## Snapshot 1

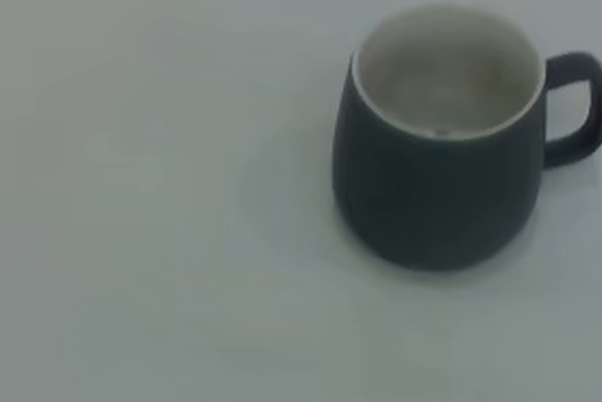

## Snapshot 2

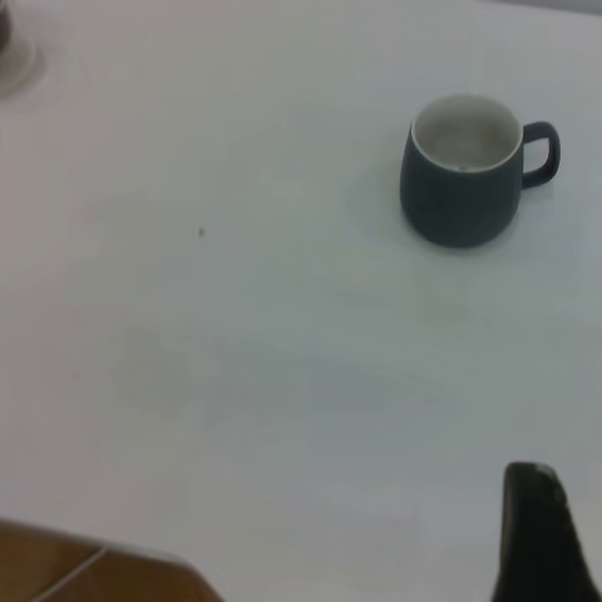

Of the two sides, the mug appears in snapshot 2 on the right.
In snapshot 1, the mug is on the right.
